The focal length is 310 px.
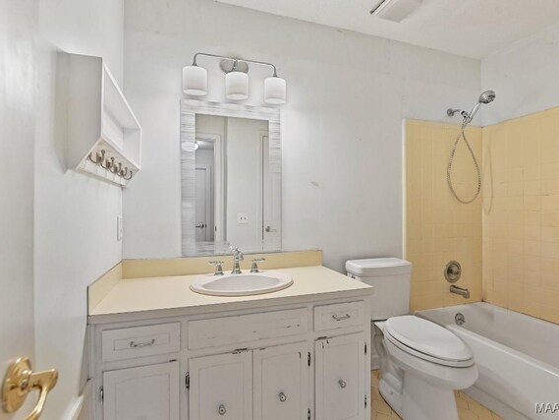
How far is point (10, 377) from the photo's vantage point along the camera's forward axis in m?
0.43

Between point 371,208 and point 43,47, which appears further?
point 371,208

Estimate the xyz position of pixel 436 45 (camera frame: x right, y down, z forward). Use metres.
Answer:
(1.19, -1.24, 2.30)

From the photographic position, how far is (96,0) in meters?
1.19

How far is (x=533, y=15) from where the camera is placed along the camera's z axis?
76.6 inches

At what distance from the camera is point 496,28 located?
2086 millimetres

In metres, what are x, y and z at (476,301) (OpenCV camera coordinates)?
(1.58, 0.73, 2.43)

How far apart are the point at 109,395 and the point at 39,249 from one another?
0.70 m

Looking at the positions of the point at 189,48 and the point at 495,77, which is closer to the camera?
the point at 189,48

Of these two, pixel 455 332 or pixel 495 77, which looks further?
pixel 495 77

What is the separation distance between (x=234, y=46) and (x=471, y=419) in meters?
2.53

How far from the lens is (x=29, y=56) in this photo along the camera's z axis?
1.59 feet

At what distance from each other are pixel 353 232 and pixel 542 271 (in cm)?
131

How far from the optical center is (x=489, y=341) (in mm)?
1765

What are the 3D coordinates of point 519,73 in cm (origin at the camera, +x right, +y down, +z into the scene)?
(175, -100, 222)

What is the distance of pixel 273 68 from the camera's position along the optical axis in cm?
192

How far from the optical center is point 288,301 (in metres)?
1.35

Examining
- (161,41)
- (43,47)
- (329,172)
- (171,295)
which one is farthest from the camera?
(329,172)

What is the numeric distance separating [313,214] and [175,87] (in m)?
1.13

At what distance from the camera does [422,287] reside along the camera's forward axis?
7.43ft

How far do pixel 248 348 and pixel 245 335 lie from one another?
6cm

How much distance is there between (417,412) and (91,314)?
1.63 meters

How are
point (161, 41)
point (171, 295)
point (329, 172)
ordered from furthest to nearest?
point (329, 172) → point (161, 41) → point (171, 295)
